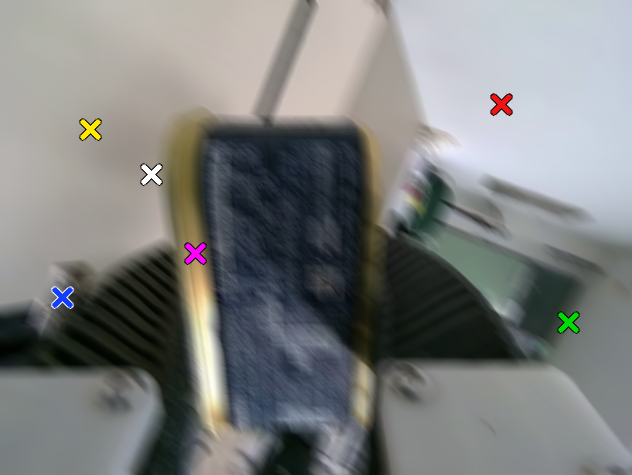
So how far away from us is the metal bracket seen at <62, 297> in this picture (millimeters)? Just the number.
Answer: 426
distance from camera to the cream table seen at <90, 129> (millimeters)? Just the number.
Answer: 370
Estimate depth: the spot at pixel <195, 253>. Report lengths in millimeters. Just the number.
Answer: 92
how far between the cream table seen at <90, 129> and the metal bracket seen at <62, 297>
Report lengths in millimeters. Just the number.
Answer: 192
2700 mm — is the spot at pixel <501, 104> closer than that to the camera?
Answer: Yes.
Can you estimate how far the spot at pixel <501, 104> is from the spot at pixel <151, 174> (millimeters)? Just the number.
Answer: 1161
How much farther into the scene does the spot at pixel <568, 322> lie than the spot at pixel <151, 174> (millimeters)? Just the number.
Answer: 3858
